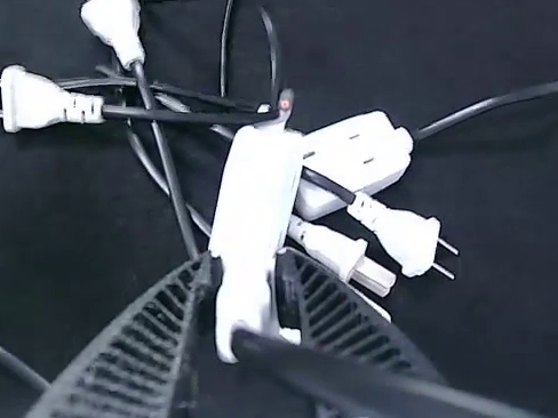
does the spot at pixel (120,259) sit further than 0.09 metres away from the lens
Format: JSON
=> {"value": true}
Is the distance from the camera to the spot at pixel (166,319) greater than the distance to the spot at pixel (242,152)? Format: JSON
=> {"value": false}
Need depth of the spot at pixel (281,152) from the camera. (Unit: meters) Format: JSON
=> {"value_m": 0.167}
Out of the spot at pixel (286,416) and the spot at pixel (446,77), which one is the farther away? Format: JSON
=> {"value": "spot at pixel (446,77)"}
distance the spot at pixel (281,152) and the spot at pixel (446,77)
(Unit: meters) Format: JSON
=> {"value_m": 0.120}
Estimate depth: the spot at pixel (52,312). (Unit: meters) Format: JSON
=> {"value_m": 0.195}
